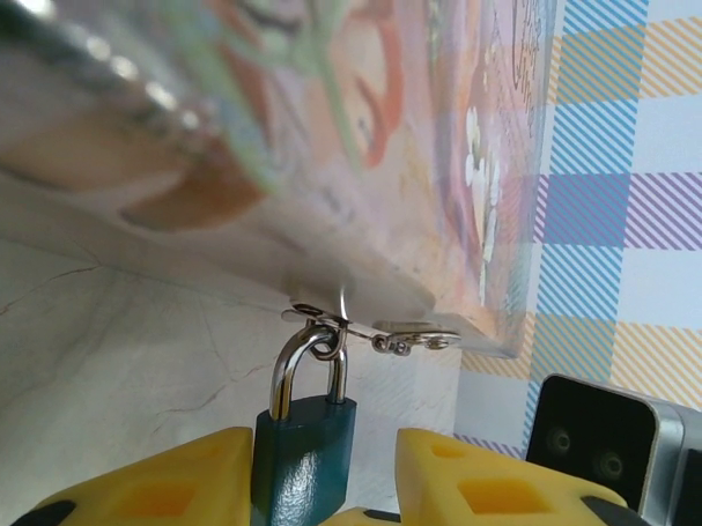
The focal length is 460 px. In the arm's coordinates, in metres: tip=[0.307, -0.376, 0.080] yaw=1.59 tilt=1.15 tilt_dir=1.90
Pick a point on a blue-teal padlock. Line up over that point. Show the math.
Blue-teal padlock: at (303, 464)
Spot straight below the gripper: (322, 449)
Gap right in the picture ≈ -0.004 m
Gap up in the picture ≈ -0.002 m
Picture right, in the arm's axes = (cos(yaw), sin(yaw)) = (cos(1.59), sin(1.59)) = (-0.019, 1.000)
Picture up, in the arm's axes = (-sin(yaw), cos(yaw)) = (-1.000, -0.019)
Move = gap right × picture right + gap up × picture up = -0.004 × (-0.019, 1.000) + (-0.002) × (-1.000, -0.019) = (0.002, -0.004) m
New position = tip + move = (0.307, -0.376) + (0.002, -0.004) = (0.309, -0.380) m
Length of the move = √(0.002² + (-0.004)²) = 0.004 m
Lined up before the move (within 0.02 m)? 0.004 < 0.02, so yes
